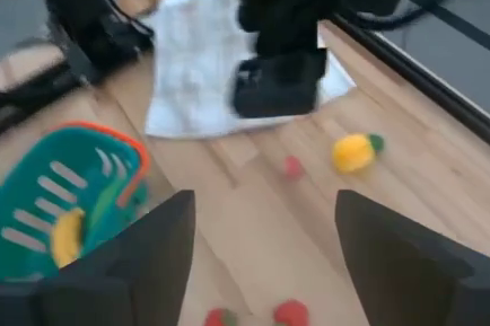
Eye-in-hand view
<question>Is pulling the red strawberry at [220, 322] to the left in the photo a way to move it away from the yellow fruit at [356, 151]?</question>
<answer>yes</answer>
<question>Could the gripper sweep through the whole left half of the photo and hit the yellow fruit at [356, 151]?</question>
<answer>no</answer>
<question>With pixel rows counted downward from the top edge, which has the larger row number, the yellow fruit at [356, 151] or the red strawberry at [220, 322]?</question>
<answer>the red strawberry</answer>
